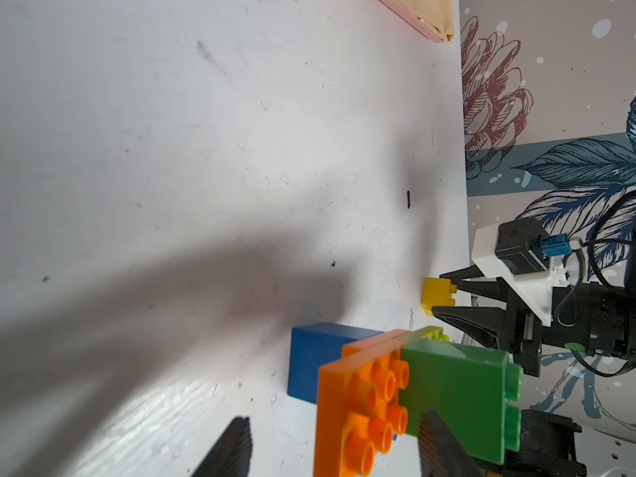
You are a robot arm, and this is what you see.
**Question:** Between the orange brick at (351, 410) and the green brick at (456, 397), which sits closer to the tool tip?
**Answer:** The orange brick.

